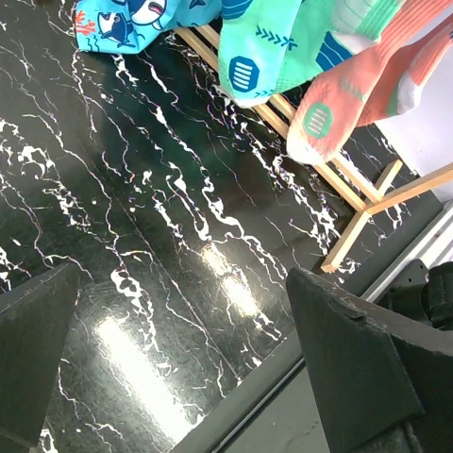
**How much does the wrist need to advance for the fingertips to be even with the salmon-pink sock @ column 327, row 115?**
about 371 millimetres

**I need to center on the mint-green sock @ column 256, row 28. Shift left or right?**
right

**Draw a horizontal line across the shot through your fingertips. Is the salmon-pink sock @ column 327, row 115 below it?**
no

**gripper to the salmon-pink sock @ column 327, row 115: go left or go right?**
right

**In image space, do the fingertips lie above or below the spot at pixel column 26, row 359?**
above

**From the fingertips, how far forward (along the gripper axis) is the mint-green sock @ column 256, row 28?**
about 379 millimetres

